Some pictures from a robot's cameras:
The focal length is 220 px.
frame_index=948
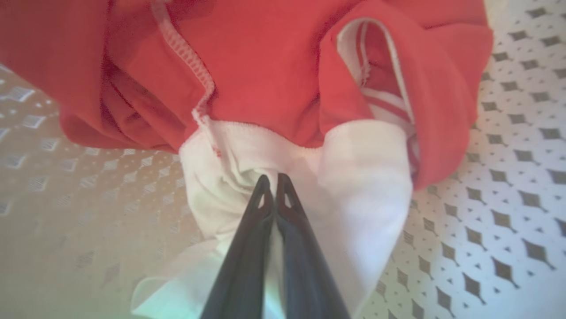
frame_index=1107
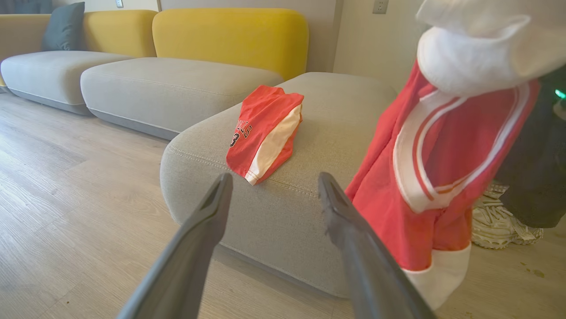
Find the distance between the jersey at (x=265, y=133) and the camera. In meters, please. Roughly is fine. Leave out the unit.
0.42

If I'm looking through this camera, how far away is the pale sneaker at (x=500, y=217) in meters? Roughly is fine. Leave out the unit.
0.67

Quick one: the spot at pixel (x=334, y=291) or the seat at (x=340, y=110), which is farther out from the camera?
seat at (x=340, y=110)

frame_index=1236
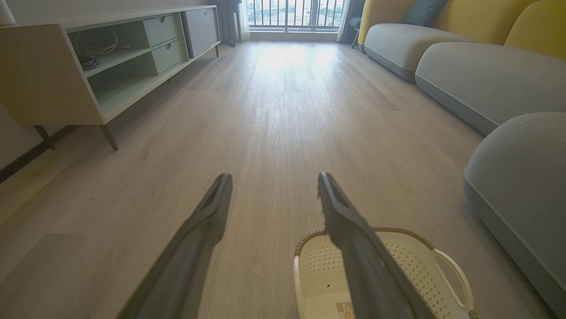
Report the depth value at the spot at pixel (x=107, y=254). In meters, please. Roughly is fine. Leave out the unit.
0.58

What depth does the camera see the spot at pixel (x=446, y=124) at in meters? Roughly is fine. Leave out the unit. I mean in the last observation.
1.18

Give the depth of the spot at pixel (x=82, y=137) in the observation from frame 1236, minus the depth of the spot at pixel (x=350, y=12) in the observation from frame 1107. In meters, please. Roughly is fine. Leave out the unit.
-0.35

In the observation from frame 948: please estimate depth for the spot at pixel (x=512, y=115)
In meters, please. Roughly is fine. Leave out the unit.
0.10

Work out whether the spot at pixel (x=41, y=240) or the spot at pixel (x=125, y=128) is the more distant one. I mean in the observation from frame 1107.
spot at pixel (x=125, y=128)

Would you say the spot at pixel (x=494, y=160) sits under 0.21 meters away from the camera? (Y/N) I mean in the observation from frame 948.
Y

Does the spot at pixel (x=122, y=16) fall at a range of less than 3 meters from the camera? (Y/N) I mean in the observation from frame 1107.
Y

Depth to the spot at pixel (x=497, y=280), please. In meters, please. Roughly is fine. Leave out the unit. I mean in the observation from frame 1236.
0.51

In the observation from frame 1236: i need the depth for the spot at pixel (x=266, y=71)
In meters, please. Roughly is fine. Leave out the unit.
2.01

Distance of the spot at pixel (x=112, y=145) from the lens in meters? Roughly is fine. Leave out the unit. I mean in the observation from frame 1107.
1.13

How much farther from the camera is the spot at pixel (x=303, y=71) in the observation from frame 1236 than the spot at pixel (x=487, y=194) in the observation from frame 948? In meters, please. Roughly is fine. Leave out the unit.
1.91

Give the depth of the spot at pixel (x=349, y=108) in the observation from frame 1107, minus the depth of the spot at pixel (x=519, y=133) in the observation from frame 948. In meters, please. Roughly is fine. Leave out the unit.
0.56

